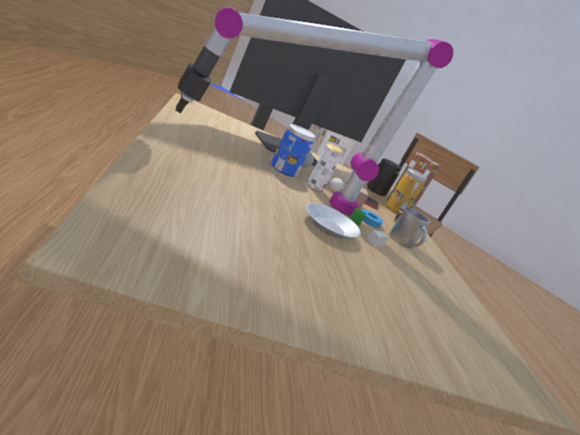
Input: How far does the camera sit from the block seen at (378, 238) in m? Round it.
Output: 1.1m, roughly.
Input: Is the jar seen at (384, 178) more in the foreground than the spot at (300, 166)? Yes or no?
Output: no
Input: Which object has the greater depth, the spot at (380, 187) or the spot at (328, 148)?
Output: I think the spot at (380, 187).
Input: Does the monitor seen at (314, 77) or the spot at (60, 433) sit farther from the camera?
Output: The monitor seen at (314, 77), by depth.
Input: If I'm looking through this camera, how far away is the spot at (230, 198) in m? Round it.
Output: I'd estimate 0.9m.
